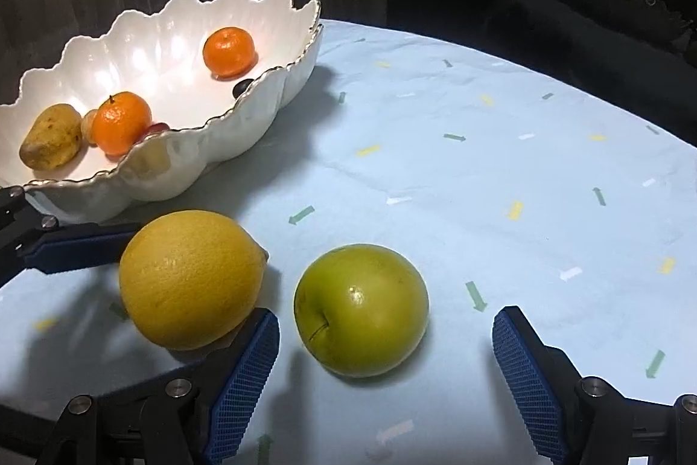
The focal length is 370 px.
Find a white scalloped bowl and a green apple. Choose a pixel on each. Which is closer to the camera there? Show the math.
White scalloped bowl: pixel (149, 57), depth ≈ 28.8 cm
Green apple: pixel (361, 305), depth ≈ 11.1 cm
Compare the depths: 11.1 < 28.8
Answer: green apple
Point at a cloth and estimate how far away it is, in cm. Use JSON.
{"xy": [512, 185], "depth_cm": 20.9}
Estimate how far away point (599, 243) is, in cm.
17.7
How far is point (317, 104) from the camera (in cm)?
26.3
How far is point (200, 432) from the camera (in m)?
0.062
